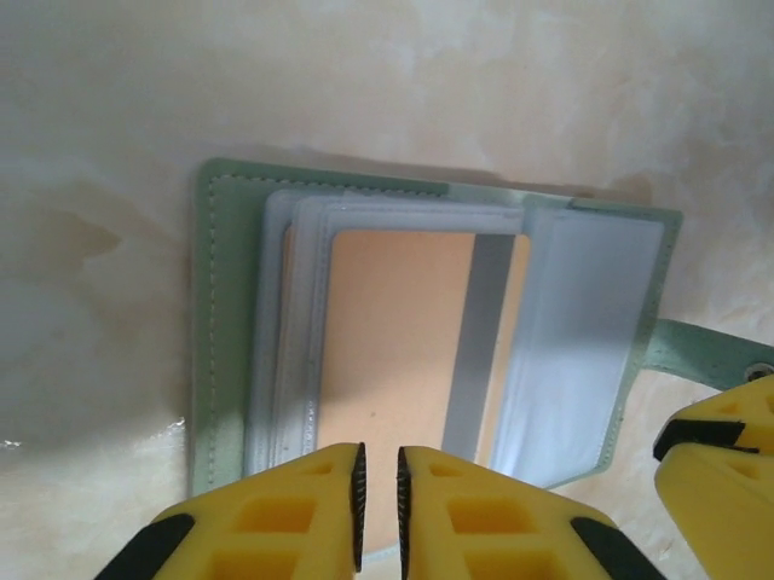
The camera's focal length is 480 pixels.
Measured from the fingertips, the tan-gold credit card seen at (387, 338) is 30mm away.
